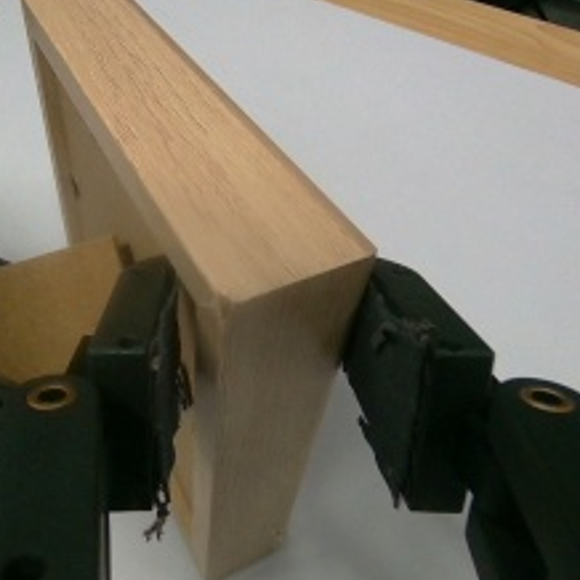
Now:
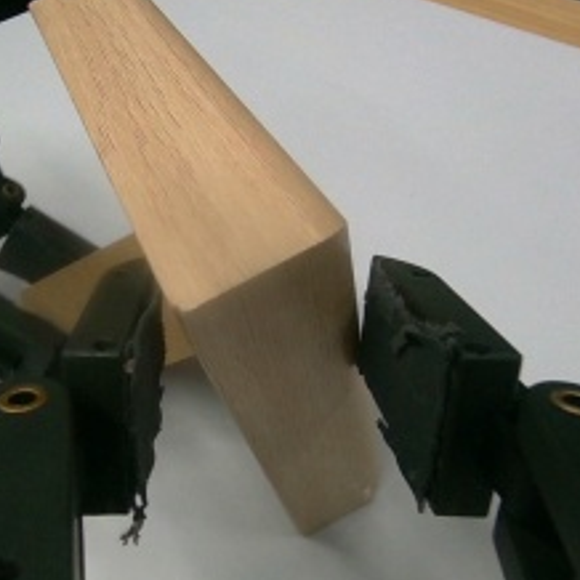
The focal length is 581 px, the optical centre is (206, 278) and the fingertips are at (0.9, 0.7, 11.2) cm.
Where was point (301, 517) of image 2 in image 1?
[216, 562]
